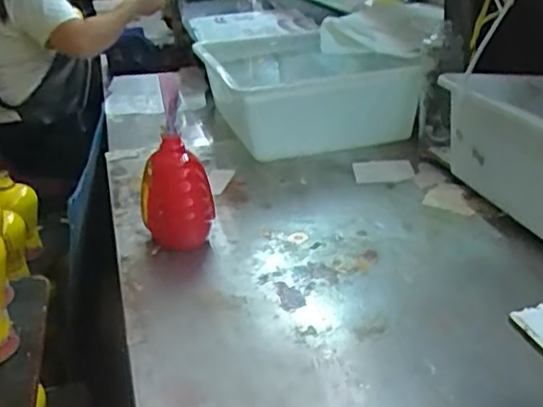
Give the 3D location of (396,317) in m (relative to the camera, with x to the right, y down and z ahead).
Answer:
(0.139, 0.127, 0.713)

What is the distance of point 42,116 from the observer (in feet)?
4.802

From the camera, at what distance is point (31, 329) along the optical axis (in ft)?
2.683

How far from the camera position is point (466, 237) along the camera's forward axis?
2.838ft

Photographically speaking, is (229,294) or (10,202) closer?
(229,294)

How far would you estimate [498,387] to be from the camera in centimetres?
60.1

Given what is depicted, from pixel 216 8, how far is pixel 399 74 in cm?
65.7

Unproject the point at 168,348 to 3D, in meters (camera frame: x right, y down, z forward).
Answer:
(-0.110, 0.156, 0.693)

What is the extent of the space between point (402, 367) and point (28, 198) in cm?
100.4

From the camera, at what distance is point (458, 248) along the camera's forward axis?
33.00 inches

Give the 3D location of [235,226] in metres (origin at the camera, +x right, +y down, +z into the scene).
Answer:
(-0.053, 0.033, 0.948)

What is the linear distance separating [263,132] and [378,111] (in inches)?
8.42

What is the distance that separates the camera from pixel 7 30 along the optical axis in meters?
1.172

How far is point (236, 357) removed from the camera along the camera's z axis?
67.2cm

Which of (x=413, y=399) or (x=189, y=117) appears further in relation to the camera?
(x=189, y=117)

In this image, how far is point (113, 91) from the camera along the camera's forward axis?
1.468 meters

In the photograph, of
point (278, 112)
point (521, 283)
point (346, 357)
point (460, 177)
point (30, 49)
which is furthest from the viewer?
point (30, 49)

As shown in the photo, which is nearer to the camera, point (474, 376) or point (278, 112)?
point (474, 376)

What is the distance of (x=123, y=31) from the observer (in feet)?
4.438

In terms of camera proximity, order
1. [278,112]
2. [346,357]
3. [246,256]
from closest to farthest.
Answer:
[346,357], [246,256], [278,112]

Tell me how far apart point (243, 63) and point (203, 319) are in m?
0.797

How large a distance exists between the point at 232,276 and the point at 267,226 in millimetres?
139

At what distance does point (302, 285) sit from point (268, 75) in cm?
80.2
